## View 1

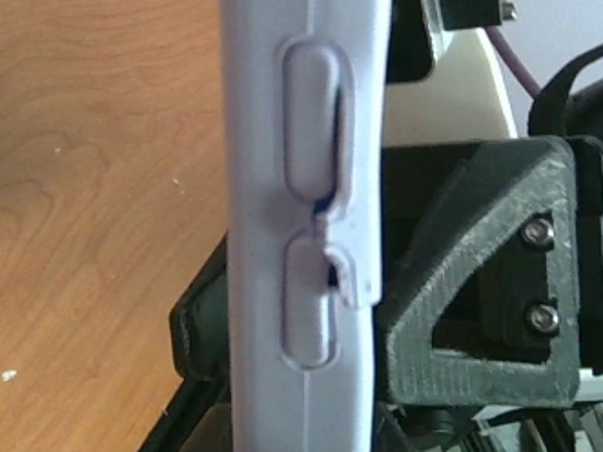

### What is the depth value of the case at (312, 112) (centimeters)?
5.4 cm

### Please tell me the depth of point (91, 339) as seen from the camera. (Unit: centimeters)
36.7 cm

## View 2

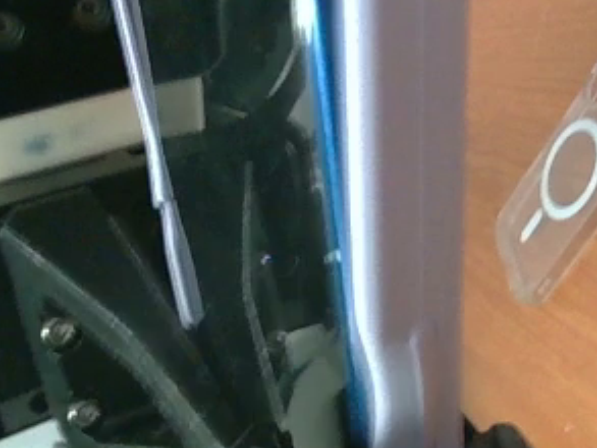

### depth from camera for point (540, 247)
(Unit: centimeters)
42.8 cm

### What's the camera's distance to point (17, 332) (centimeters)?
19.6 cm

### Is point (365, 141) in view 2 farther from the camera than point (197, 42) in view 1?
no

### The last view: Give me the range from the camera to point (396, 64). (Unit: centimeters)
6.1 cm

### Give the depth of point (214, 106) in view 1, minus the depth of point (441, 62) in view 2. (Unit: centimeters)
51.7 cm

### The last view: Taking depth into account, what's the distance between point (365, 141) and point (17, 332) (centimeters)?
15.5 cm

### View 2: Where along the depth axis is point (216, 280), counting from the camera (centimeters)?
15.1 cm

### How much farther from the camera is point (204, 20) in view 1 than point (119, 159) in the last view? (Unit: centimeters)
42.8 cm

